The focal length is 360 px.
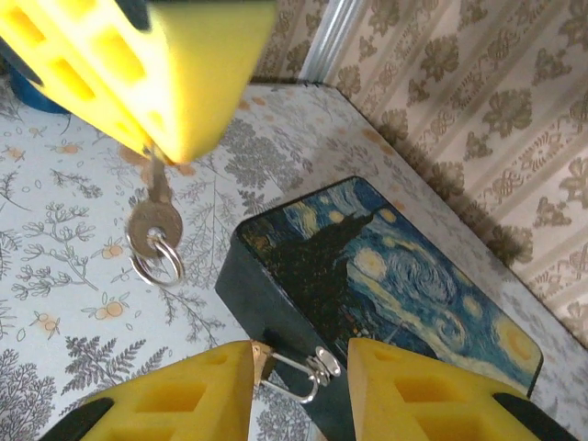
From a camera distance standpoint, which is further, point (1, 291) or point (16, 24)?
point (1, 291)

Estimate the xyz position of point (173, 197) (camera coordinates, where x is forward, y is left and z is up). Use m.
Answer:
(0.386, 0.133, 0.024)

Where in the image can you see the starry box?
(386,266)

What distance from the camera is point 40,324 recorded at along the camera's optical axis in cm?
26.1

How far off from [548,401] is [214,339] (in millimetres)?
375

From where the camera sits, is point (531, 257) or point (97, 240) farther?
point (531, 257)

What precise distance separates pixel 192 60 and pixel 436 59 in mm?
611

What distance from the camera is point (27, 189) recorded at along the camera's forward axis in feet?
1.075

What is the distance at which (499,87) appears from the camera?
51.3cm

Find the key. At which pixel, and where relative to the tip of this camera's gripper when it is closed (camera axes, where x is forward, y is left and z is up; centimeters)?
(155, 207), offset (-0.8, 3.5, 3.9)

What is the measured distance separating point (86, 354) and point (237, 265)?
0.126m

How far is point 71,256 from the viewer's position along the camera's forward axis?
11.90 inches

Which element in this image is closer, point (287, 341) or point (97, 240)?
point (287, 341)

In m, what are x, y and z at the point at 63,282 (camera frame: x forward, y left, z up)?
(0.287, 0.188, -0.050)

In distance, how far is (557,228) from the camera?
490mm

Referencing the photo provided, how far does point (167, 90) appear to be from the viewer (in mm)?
69

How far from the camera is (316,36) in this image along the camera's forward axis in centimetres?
70.9

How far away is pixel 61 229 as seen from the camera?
31.5 centimetres

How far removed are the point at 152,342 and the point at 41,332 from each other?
7.7 cm
